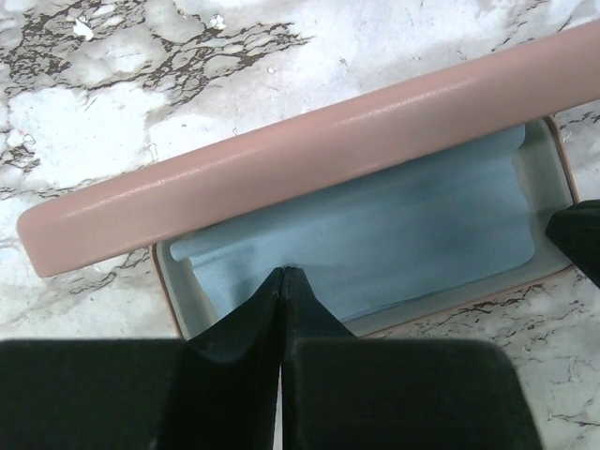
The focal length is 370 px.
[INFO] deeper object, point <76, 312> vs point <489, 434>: Point <76, 312>
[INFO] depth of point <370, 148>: 3.0 inches
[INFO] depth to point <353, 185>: 5.7 inches
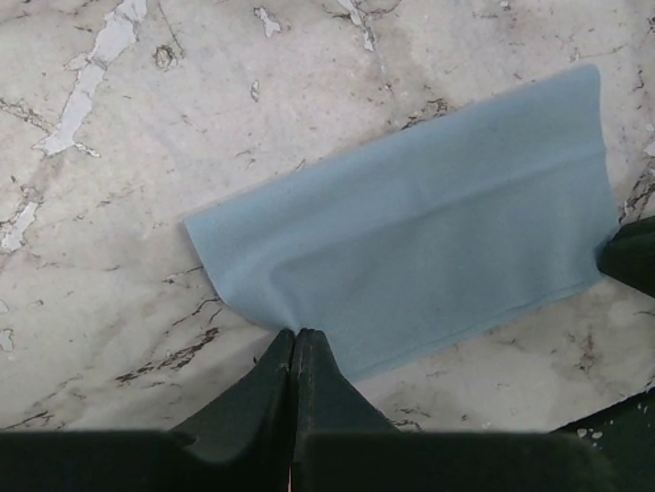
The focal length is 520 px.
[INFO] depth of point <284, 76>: 5.8 inches
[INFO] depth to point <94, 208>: 5.4 inches
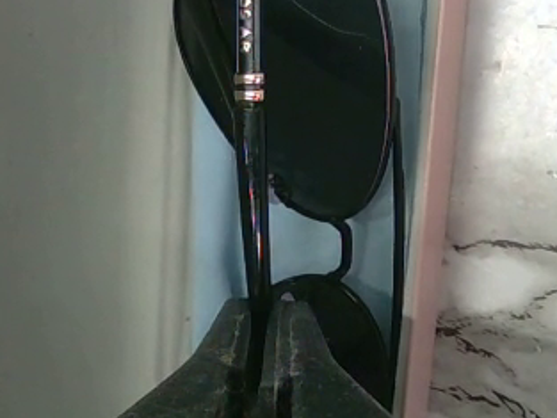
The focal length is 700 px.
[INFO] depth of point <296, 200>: 5.6 inches
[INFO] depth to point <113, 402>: 6.8 inches
